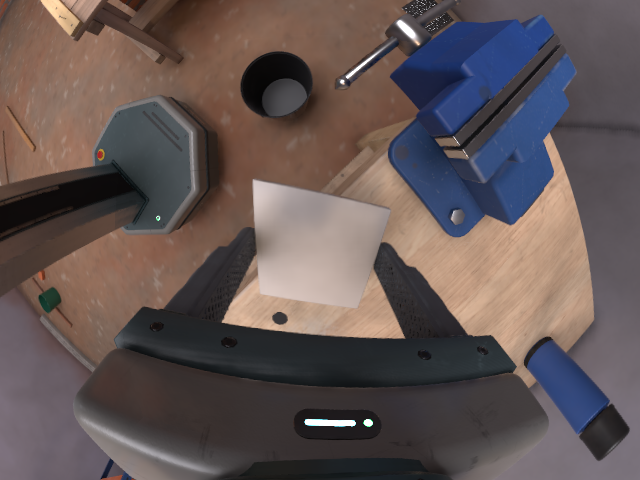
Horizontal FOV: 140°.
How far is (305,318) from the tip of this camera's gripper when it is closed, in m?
0.124

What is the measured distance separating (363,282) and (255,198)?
0.109m

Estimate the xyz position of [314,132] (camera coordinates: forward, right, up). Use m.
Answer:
(1.041, -0.023, 0.454)

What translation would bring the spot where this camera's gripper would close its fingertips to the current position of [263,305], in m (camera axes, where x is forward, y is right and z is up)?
(0.082, -0.062, -0.068)

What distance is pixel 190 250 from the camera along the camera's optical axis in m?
1.196

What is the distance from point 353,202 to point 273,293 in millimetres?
99

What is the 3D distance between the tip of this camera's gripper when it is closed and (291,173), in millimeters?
942

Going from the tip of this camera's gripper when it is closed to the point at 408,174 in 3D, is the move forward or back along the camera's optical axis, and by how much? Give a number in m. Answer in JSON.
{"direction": "forward", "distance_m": 0.024}

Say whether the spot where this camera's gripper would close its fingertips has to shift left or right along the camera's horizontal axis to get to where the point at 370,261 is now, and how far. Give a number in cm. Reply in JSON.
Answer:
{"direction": "right", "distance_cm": 4.3}

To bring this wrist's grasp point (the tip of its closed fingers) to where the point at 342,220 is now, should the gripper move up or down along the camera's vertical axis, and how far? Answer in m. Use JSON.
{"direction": "up", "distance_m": 0.022}

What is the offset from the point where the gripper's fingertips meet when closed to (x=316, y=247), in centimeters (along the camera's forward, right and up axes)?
(-0.9, 0.0, 0.1)

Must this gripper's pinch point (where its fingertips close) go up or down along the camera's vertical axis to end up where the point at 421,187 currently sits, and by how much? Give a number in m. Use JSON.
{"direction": "up", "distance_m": 0.058}

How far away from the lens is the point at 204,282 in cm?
11.3

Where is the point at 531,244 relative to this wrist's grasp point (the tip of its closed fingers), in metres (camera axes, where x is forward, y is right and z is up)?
(0.068, 0.293, 0.001)

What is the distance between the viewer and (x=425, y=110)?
125mm

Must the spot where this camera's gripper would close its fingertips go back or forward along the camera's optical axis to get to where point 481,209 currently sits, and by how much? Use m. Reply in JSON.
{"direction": "forward", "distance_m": 0.029}

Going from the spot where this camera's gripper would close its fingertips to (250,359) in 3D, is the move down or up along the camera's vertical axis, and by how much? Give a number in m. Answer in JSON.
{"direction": "down", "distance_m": 0.025}

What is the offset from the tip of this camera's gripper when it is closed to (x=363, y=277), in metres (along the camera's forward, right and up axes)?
(0.001, 0.038, -0.023)

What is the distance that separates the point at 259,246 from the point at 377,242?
0.091m

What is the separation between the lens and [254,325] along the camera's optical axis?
300mm
